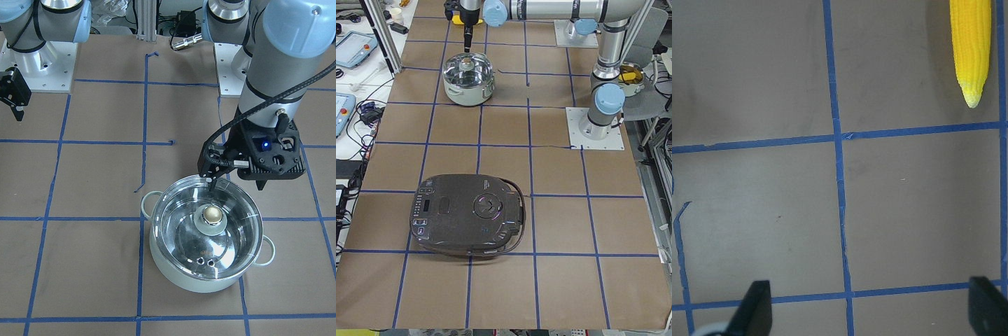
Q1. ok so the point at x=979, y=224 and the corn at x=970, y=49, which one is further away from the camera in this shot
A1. I think the point at x=979, y=224.

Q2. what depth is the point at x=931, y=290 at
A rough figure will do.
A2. Somewhere near 495 mm.

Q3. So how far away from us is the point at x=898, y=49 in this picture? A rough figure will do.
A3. It's roughly 448 mm from the lens.

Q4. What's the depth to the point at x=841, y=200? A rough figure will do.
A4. The camera is 476 mm from the point at x=841, y=200.

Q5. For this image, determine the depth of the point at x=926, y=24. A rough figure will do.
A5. Its depth is about 444 mm.

